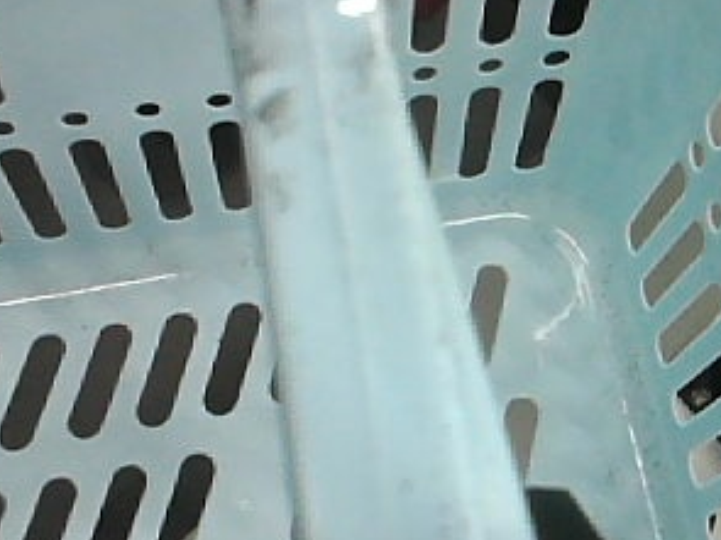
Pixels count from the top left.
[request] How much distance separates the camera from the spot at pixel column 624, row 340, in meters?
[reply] 0.348 meters.
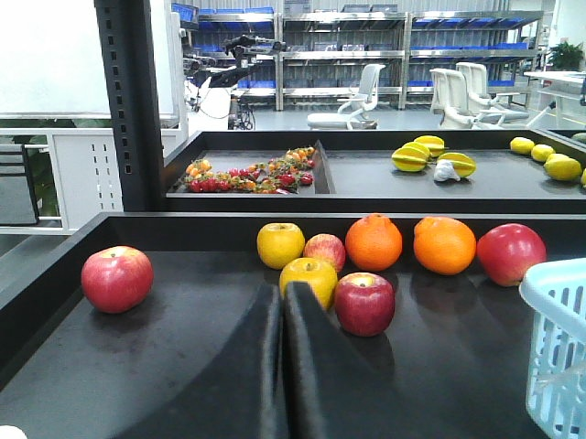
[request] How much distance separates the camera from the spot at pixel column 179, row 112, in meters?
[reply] 1.474 meters.
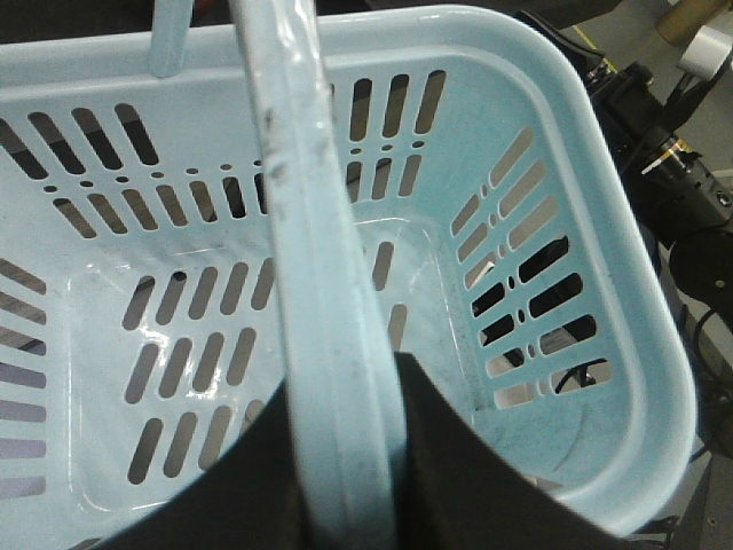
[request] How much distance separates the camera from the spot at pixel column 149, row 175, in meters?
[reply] 0.278 meters.
